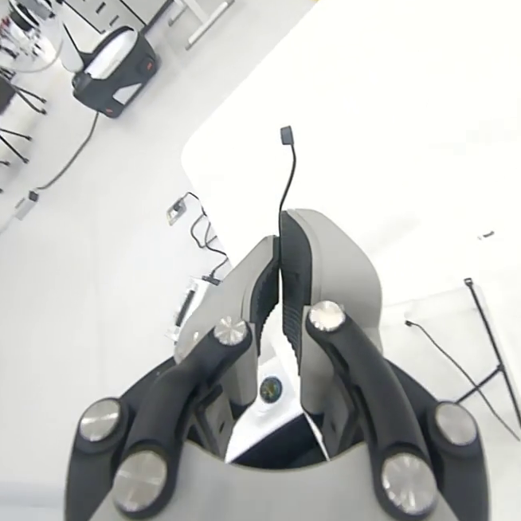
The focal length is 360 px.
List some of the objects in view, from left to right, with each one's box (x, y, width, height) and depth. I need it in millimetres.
1. black chair: [72, 26, 87, 93], 2572 mm
2. white power strip: [166, 277, 45, 66], 1357 mm

